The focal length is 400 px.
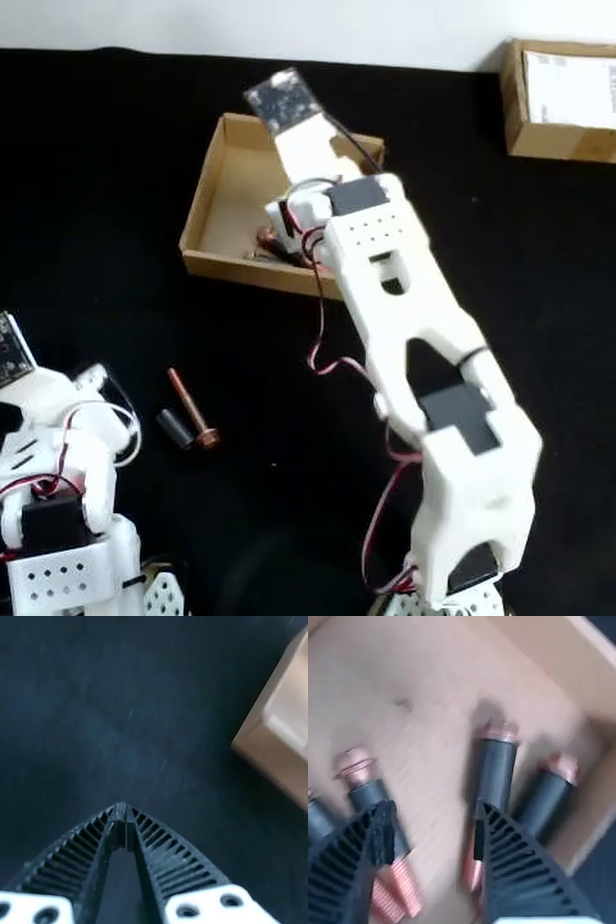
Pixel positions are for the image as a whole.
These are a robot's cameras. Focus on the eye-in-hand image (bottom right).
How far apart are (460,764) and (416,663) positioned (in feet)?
0.19

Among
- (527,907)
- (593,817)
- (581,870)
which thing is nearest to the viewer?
(527,907)

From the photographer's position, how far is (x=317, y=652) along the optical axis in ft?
0.63

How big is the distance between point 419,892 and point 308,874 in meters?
0.11

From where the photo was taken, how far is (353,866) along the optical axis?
100mm

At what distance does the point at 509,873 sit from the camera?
0.322 ft

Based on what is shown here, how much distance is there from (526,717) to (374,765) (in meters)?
0.09

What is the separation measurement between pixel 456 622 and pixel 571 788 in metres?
0.10

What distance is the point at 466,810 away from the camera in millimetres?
206

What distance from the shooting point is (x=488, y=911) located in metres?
0.09

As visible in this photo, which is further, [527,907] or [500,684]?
[500,684]

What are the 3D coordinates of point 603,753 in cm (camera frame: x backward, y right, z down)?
(-22.3, 7.6, -0.9)

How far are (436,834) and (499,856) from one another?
0.10 m

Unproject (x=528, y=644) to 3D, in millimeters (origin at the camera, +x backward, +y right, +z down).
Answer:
(-209, 35, -65)

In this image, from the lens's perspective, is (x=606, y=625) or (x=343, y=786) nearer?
(x=343, y=786)

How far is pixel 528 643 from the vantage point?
20.8cm

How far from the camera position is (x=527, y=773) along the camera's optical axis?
214 mm

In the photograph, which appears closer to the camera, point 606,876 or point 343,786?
point 343,786

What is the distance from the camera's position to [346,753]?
0.19 metres

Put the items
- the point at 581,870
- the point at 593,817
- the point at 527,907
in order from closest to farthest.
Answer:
the point at 527,907
the point at 593,817
the point at 581,870

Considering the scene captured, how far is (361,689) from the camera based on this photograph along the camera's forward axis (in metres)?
0.20

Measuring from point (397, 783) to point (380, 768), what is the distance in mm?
11

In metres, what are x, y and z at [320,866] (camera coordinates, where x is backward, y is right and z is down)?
(-0.095, -0.034, 0.023)
